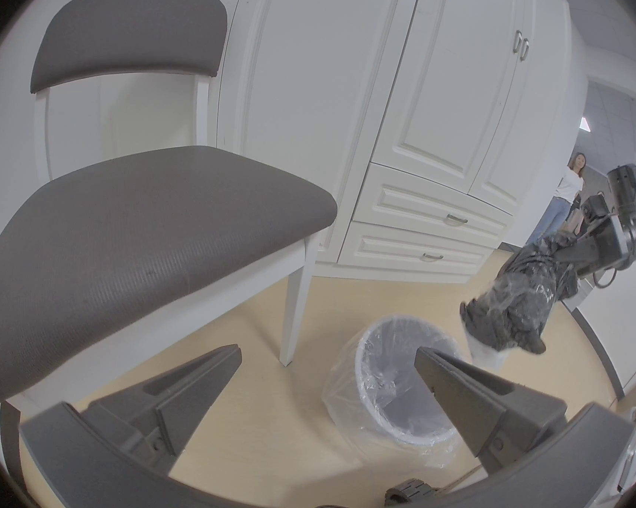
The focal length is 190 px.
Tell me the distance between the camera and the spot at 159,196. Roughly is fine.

13 centimetres

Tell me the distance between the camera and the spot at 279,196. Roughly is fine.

18 centimetres

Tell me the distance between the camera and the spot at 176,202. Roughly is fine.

13 centimetres

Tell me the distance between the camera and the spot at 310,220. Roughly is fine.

17 centimetres

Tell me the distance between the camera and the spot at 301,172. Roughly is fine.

49 centimetres

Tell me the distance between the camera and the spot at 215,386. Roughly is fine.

7 centimetres

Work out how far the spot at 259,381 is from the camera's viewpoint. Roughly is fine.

40 centimetres

